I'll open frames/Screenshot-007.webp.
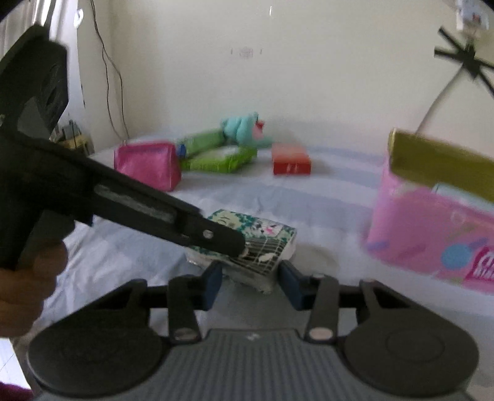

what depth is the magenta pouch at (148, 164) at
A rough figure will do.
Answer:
29cm
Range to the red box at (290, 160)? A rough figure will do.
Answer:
32cm
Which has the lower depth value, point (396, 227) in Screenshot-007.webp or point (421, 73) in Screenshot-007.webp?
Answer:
point (396, 227) in Screenshot-007.webp
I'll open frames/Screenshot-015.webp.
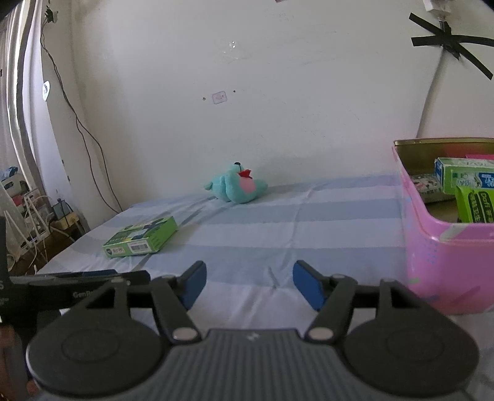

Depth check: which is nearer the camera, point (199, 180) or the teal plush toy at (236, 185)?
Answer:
the teal plush toy at (236, 185)
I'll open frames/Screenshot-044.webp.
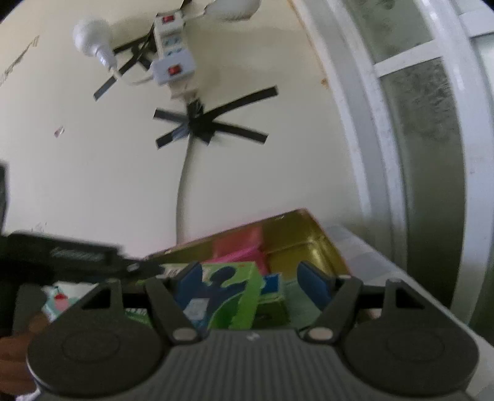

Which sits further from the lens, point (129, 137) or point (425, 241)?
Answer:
point (129, 137)
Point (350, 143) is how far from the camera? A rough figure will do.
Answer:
41cm
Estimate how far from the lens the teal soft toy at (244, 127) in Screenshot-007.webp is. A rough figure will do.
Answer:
42cm
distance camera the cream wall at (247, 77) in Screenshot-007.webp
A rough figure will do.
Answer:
47cm
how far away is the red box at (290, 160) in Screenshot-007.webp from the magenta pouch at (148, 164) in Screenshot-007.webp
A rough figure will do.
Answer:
20cm
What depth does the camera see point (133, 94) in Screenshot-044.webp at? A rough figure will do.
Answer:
37cm
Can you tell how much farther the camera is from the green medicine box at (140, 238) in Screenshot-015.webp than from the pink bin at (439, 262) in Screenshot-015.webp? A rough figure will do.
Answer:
22cm
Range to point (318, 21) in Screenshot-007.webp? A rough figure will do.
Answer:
33cm
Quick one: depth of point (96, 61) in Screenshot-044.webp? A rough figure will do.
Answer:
34cm
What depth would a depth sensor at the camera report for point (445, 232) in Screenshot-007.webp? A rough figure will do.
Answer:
13cm
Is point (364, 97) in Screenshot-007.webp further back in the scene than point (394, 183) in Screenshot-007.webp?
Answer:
yes
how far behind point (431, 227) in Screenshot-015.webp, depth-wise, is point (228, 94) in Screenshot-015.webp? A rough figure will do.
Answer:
34cm
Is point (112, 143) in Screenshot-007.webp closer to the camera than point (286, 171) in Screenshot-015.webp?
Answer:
no
